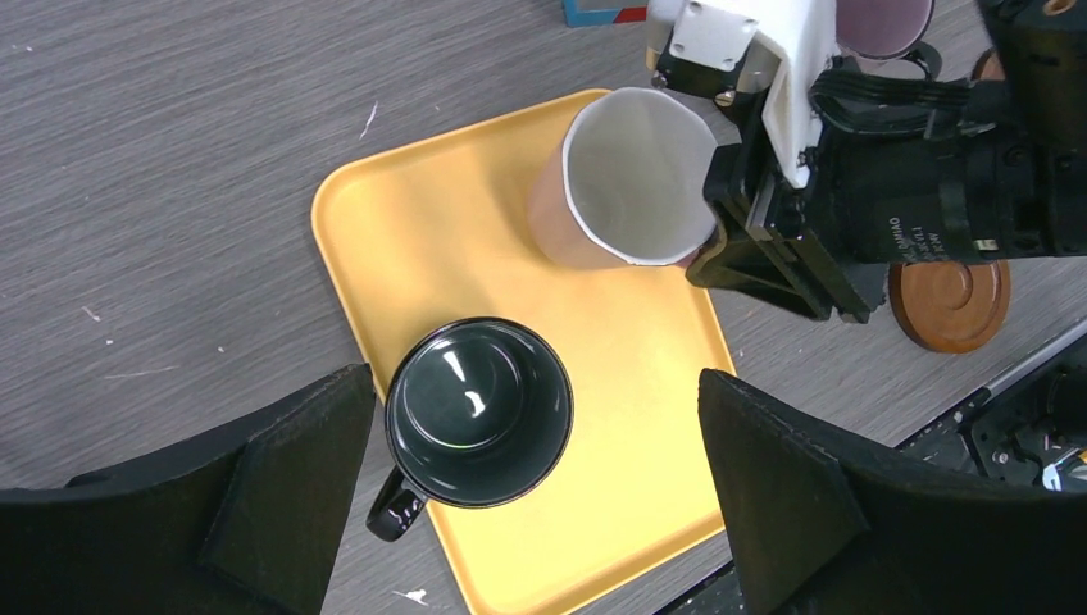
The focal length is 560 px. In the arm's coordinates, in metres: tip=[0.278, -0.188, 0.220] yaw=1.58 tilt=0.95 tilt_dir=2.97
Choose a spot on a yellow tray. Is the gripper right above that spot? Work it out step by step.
Yellow tray: pixel (436, 262)
Spot straight below the gripper: (461, 358)
Gap right in the image ~ -0.015 m
Gap up in the image ~ 0.060 m
Image right, in the arm's axes = (cos(yaw), sin(yaw)) = (cos(1.58), sin(1.58)) = (-0.009, 1.000)
Image up, in the arm's axes = (-sin(yaw), cos(yaw)) = (-1.000, -0.009)
Move = gap right * image right + gap up * image up = -0.015 * (-0.009, 1.000) + 0.060 * (-1.000, -0.009) = (-0.060, -0.016) m
New position = tip + move = (0.278, -0.188) + (-0.060, -0.016) = (0.218, -0.204) m
Length of the move = sqrt((-0.060)**2 + (-0.016)**2) = 0.062 m
Lined up (within 0.02 m)? 0.062 >= 0.02, so no
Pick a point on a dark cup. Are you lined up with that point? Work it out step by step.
Dark cup: pixel (481, 396)
Spot straight below the gripper: (461, 358)
Gap right in the image ~ 0.013 m
Gap up in the image ~ -0.022 m
Image right, in the arm's axes = (cos(yaw), sin(yaw)) = (cos(1.58), sin(1.58)) = (-0.009, 1.000)
Image up, in the arm's axes = (-sin(yaw), cos(yaw)) = (-1.000, -0.009)
Move = gap right * image right + gap up * image up = 0.013 * (-0.009, 1.000) + (-0.022) * (-1.000, -0.009) = (0.022, 0.013) m
New position = tip + move = (0.278, -0.188) + (0.022, 0.013) = (0.300, -0.175) m
Length of the move = sqrt(0.022**2 + 0.013**2) = 0.026 m
Lined up (within 0.02 m)? 0.026 >= 0.02, so no
